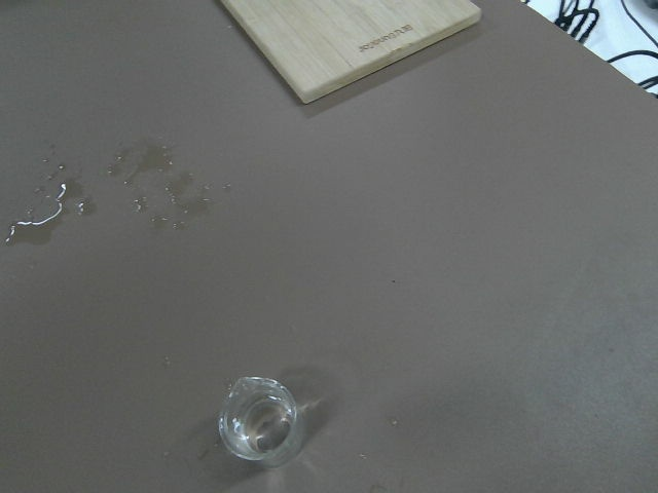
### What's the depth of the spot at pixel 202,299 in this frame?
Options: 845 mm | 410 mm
410 mm

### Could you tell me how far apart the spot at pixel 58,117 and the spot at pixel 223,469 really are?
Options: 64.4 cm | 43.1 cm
43.1 cm

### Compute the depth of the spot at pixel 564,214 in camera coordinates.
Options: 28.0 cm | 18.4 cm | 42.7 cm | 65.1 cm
42.7 cm

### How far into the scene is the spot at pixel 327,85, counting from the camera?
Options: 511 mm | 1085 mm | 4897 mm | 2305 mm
511 mm

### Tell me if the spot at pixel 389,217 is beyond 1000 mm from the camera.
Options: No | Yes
No

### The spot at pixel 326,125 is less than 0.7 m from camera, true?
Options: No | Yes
Yes

